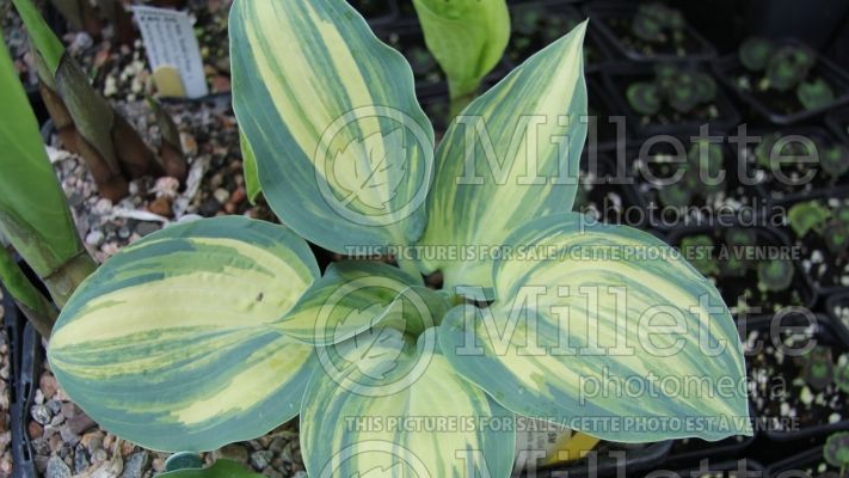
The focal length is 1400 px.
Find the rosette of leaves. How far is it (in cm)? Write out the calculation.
Position in the image: (671, 91)
Edge pixels: (626, 97), (715, 85)
Size in pixels = √((715 − 626)² + (97 − 85)²) = 90 px
True size ≈ 5.4 cm
Distance = focal length × true size ÷ size in pixels = 1400 × 5.4 ÷ 90 = 84.0 cm
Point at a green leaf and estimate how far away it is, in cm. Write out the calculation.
Position in the image: (603, 337)
Edge pixels: (450, 311), (744, 380)
Size in pixels = √((744 − 450)² + (380 − 311)²) = 302 px
True size ≈ 11.8 cm
Distance = focal length × true size ÷ size in pixels = 1400 × 11.8 ÷ 302 = 54.7 cm
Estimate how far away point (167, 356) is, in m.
0.58
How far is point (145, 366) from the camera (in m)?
0.58
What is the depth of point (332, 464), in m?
0.56
